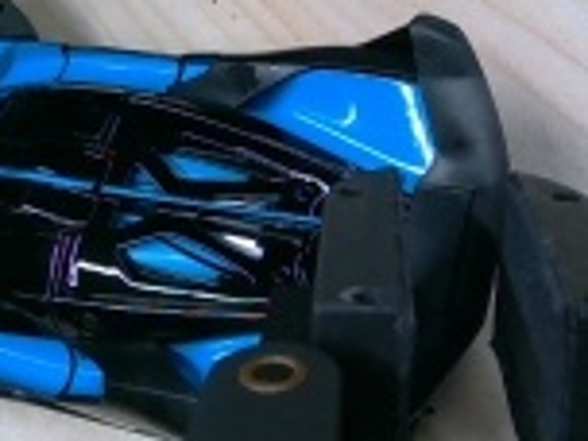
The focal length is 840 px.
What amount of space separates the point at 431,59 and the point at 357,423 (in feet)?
0.18

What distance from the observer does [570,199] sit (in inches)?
3.71

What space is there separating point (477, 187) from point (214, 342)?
0.04 metres

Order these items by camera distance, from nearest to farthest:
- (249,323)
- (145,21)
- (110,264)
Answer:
1. (249,323)
2. (110,264)
3. (145,21)

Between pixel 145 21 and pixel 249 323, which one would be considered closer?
pixel 249 323

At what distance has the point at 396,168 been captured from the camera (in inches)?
4.45

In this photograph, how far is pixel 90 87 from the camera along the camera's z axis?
0.15 meters

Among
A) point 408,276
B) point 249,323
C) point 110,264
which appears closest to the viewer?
point 408,276

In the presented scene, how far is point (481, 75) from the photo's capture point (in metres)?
0.11

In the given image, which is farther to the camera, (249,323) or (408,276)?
(249,323)

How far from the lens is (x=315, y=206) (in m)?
0.12

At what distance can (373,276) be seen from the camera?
0.258 ft

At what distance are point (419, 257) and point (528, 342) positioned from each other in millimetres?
20

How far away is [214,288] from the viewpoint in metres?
0.12

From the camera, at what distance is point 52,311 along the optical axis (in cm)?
14.0

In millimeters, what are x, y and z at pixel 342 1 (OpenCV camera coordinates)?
(10, -45, 173)

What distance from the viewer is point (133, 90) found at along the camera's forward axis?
0.470ft

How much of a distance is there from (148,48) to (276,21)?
0.03 m

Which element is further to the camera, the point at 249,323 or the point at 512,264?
the point at 249,323

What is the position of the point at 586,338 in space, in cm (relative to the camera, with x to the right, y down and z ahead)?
(2.5, 1.0, 7.1)

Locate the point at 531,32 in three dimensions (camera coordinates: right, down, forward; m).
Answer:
(0.045, -0.035, 0.153)
